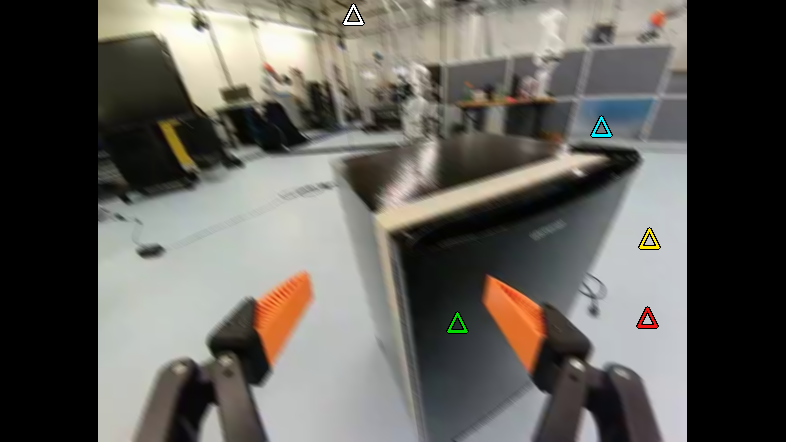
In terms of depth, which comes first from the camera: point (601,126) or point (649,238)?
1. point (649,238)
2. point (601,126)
1. point (649,238)
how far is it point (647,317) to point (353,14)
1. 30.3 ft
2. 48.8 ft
1. 30.3 ft
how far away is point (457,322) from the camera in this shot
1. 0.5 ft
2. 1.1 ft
2. 1.1 ft
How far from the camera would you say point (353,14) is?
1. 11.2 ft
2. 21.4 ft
2. 21.4 ft
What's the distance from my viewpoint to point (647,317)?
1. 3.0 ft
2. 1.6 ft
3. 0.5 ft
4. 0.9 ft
1. 3.0 ft
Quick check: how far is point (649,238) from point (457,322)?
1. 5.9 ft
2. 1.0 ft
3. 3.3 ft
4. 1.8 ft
1. 5.9 ft
